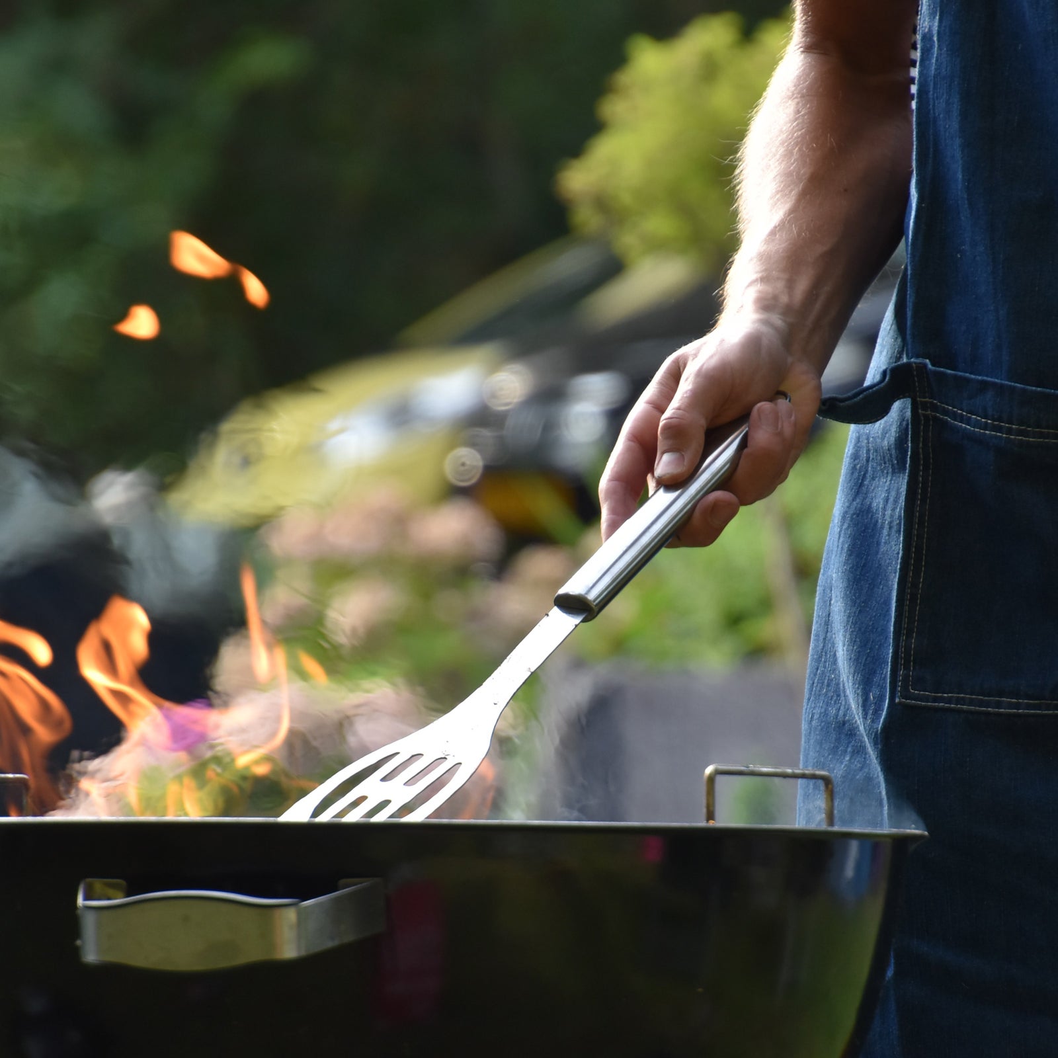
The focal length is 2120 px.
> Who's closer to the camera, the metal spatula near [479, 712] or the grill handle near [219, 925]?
The grill handle sits closer.
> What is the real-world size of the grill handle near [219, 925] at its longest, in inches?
5.5 inches.
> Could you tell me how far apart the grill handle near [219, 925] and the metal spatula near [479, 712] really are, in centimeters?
My estimate is 21.0 centimeters.
